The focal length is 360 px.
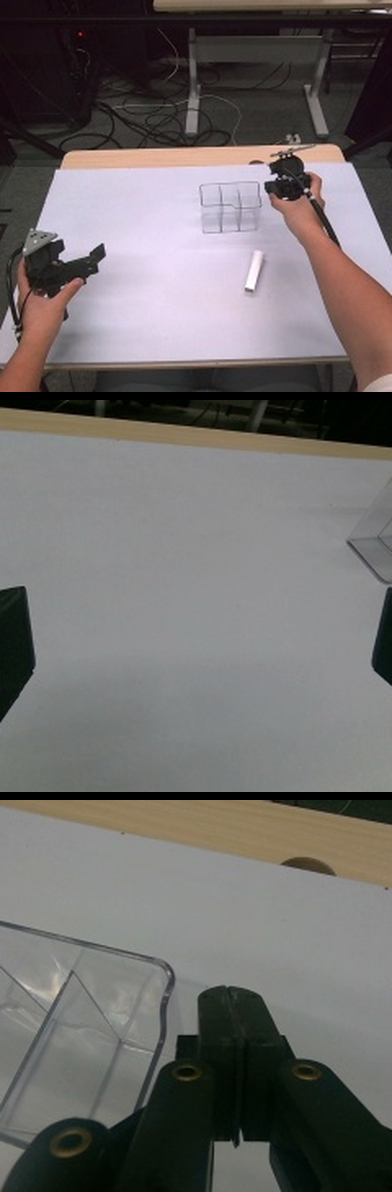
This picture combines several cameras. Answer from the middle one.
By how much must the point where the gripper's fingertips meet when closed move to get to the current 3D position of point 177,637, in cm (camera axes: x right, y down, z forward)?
(-1.6, 1.8, 10.7)

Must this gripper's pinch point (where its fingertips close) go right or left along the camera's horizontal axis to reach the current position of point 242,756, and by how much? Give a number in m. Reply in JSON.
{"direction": "right", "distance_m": 0.019}

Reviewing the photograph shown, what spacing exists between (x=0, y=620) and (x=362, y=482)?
47.1 centimetres

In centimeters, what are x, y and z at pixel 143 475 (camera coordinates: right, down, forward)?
(-5.1, -11.5, 33.8)

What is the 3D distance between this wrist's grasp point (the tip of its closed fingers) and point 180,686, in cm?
9.7

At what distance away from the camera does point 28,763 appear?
0.154 metres

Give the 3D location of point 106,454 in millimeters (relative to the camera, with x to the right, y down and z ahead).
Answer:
(-88, -140, 347)

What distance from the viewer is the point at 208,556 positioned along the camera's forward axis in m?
0.281

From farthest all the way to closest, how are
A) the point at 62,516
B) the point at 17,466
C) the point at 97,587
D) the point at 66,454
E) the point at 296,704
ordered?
1. the point at 66,454
2. the point at 17,466
3. the point at 62,516
4. the point at 97,587
5. the point at 296,704

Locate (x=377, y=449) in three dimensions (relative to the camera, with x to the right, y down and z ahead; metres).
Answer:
(0.298, -0.240, 0.592)

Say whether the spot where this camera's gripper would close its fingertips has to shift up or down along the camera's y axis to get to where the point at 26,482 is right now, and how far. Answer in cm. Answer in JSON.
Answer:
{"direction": "up", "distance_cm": 10.2}

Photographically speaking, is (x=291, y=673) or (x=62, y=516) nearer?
(x=291, y=673)

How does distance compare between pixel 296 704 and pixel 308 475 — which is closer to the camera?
pixel 296 704

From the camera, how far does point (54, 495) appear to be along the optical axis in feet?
0.934

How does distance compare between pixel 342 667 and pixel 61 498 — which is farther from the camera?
pixel 61 498

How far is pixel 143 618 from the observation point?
0.225 metres

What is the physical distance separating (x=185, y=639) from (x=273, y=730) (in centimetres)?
7.3

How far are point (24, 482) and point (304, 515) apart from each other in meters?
0.262

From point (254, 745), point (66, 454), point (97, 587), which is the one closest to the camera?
point (254, 745)

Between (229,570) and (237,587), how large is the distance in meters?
0.017

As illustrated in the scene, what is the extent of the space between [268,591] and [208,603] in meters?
0.052

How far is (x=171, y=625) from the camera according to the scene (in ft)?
0.744

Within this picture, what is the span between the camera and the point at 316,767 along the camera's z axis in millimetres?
188

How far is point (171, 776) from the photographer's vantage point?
0.167 m

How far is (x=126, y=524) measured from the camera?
0.282 m

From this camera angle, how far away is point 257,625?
0.245m

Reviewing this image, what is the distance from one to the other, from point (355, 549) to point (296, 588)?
0.321 feet
